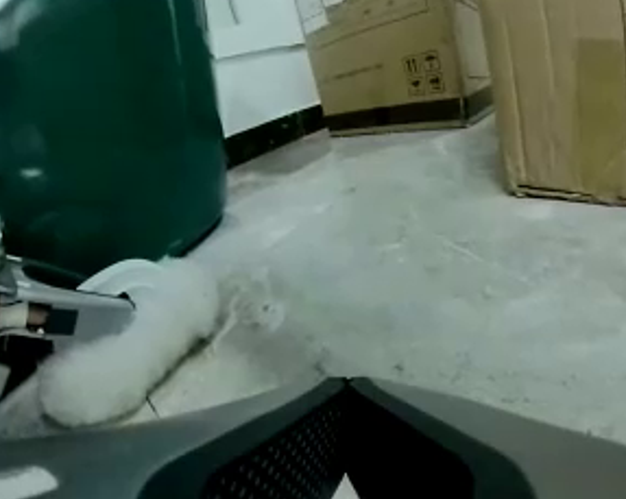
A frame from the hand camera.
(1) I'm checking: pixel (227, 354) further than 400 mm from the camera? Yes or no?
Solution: No
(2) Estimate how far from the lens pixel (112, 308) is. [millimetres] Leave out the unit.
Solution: 240
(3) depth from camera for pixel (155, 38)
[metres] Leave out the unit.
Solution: 0.352
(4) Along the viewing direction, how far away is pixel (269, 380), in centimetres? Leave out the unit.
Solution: 22.4
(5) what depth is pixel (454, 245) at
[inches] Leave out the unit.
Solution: 11.4
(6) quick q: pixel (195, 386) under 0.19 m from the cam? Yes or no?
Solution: No
